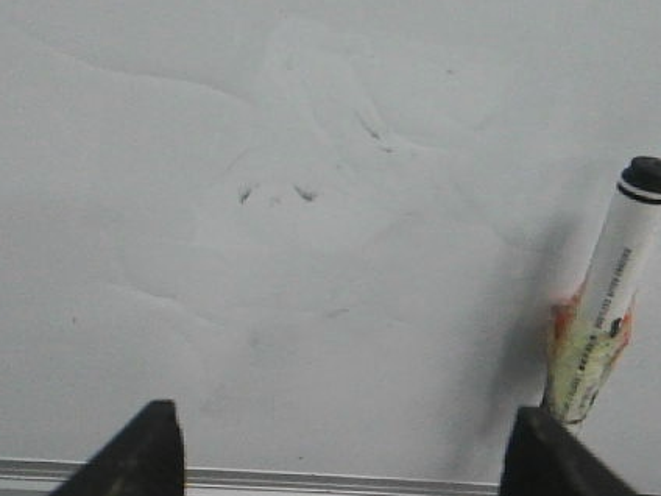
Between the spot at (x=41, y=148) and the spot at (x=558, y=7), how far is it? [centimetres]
They're about 14.4 centimeters apart.
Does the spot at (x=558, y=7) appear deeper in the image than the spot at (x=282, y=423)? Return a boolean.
False
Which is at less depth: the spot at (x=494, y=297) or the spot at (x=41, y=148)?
The spot at (x=41, y=148), it seems.
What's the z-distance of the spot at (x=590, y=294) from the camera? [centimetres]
I'd say 23.4 centimeters.
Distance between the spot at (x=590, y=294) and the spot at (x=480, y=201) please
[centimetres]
Straight line: 4.4 centimeters.
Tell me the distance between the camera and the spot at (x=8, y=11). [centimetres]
The spot at (x=8, y=11) sits about 18.9 centimeters away.
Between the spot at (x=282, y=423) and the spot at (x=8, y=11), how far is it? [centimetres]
My estimate is 16.1 centimeters.
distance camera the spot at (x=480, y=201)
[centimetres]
Around 23.5 centimeters.
